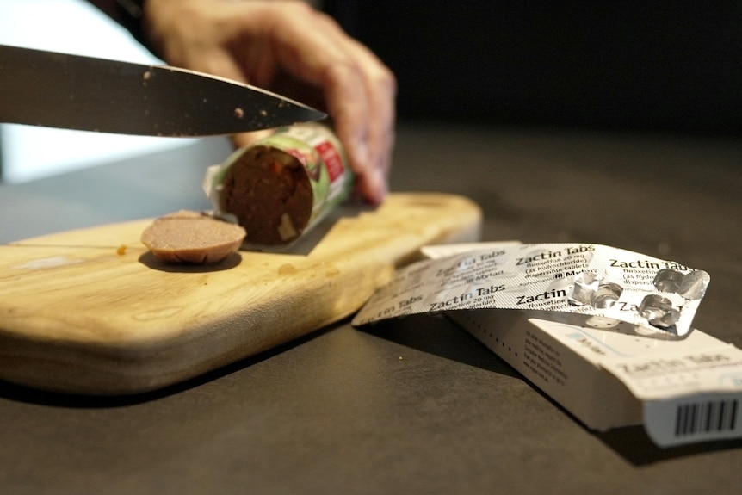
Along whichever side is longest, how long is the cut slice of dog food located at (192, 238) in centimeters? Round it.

Around 4 centimeters

